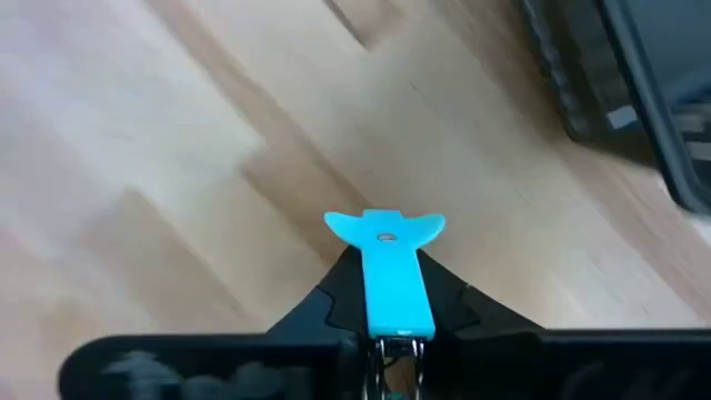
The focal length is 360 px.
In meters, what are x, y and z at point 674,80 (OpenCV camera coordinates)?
(0.099, -0.037, 0.111)

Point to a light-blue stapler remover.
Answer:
(383, 239)

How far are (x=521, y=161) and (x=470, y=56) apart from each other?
0.126ft

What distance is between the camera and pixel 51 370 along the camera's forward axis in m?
0.131

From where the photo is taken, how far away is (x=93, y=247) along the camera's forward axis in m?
0.126

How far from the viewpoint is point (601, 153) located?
11.8 centimetres

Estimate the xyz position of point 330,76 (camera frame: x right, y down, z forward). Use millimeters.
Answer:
(-7, -40, 119)

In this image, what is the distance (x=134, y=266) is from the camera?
126 mm

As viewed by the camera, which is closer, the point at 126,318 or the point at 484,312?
the point at 484,312

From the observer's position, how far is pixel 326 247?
123 millimetres

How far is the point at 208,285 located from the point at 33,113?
84 millimetres

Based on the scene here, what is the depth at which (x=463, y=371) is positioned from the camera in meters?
0.061

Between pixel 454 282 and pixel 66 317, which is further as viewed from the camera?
pixel 66 317

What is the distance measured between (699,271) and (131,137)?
197 mm

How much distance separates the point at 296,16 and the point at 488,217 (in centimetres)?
9.2

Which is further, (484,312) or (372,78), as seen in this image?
(372,78)

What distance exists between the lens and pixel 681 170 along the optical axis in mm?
64

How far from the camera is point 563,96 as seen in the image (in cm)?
10.7
